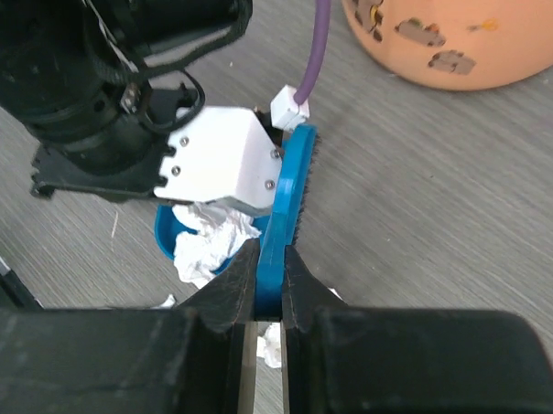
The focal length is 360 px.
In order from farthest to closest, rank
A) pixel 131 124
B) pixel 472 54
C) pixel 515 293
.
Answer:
pixel 515 293 > pixel 472 54 > pixel 131 124

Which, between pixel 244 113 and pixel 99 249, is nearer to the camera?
pixel 244 113

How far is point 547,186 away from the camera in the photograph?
27.5cm

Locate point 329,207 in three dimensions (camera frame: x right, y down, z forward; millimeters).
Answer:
(44, 0, 300)

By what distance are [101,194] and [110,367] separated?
0.200 m

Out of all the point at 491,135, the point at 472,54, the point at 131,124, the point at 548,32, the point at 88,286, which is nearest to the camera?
the point at 131,124

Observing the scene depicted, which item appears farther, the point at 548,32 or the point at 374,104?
the point at 374,104

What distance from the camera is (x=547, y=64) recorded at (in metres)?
0.259

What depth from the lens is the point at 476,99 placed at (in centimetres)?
29.8

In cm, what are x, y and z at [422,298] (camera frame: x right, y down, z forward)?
(11.2, 7.0, 27.4)

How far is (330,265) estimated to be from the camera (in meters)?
0.290

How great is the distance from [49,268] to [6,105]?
0.762 ft

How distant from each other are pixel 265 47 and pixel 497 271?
0.278 metres

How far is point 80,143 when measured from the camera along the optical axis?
0.173 m

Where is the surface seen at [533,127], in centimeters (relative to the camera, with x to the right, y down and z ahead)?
(20.6, -6.4, 28.5)

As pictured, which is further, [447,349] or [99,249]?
[99,249]

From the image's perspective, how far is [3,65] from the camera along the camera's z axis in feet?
0.413

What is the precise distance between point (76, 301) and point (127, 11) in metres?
0.275

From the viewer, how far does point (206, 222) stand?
0.269 metres

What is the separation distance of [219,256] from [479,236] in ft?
0.659

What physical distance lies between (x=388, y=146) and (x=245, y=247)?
20.6cm

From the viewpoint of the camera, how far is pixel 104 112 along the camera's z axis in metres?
0.166

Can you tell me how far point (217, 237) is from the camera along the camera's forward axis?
0.269 metres
